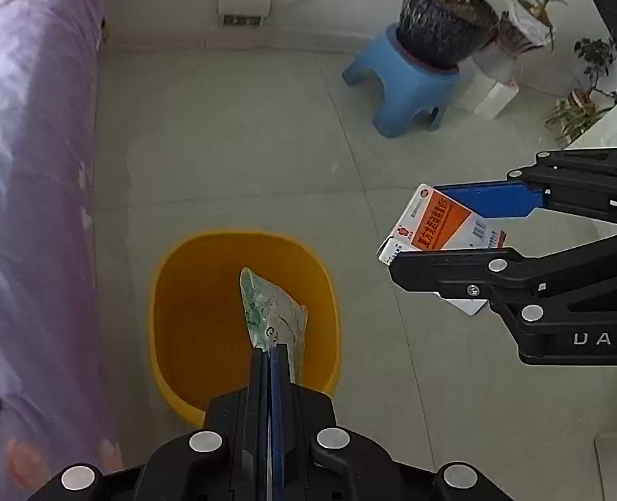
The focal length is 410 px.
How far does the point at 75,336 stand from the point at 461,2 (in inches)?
42.53

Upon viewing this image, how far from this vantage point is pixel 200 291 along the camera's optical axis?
59.0 cm

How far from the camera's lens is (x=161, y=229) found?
820mm

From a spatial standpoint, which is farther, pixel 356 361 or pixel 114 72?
pixel 114 72

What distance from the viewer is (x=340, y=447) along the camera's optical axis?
2.95 inches

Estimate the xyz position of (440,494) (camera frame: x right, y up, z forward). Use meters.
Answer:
(0.025, -0.045, 0.063)

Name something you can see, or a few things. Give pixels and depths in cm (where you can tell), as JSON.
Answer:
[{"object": "yellow bin", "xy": [179, 326], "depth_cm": 60.5}, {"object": "thin green-printed packet", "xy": [273, 310]}]

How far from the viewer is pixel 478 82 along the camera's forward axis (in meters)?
1.176

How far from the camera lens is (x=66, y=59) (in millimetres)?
395

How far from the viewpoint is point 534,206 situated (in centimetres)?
17.2

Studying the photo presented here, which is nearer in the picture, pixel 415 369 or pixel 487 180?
pixel 415 369

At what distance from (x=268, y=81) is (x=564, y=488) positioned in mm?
1483

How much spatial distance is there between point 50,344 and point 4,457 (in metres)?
0.107

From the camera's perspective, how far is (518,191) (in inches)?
6.78

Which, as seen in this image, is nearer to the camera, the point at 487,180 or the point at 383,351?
the point at 383,351

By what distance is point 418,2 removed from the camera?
813 mm

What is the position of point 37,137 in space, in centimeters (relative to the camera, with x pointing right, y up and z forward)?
(-26.5, 11.5, 32.6)

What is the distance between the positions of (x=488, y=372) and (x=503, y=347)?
0.091 m
